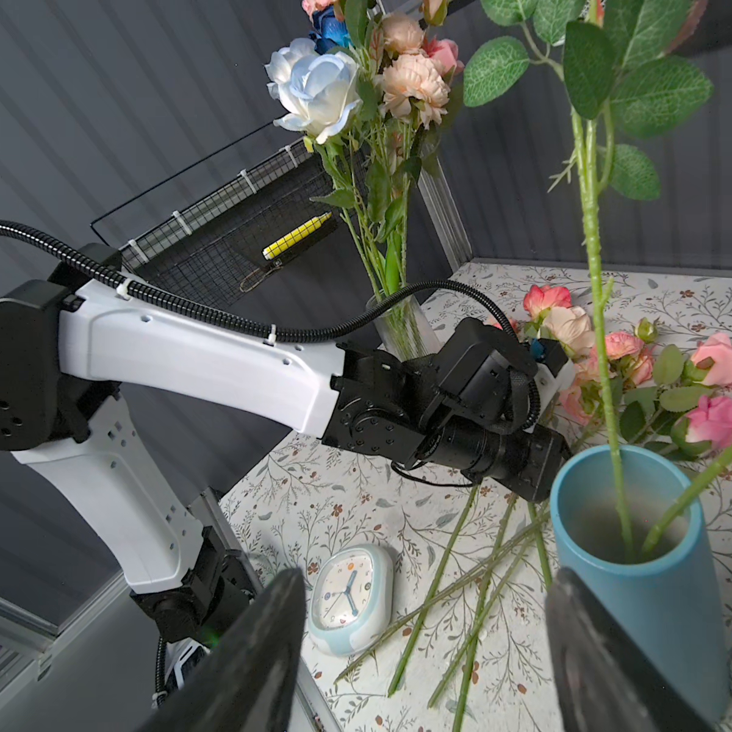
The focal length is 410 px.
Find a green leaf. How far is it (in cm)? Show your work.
Location: (499, 62)
Opposite edges: (464, 98), (520, 42)
Size in pixels = sqrt((520 - 464)^2 + (98 - 42)^2) = 79 px
Physical size ≈ 4.0 cm
Depth = focal length * physical size / size in pixels = 410 * 4.0 / 79 = 20.8 cm
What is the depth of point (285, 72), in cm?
35.3
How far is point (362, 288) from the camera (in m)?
0.891
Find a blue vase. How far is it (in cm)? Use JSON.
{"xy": [662, 596], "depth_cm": 18.7}
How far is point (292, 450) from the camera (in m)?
0.736
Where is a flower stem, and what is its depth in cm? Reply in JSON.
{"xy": [397, 677], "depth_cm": 39.5}
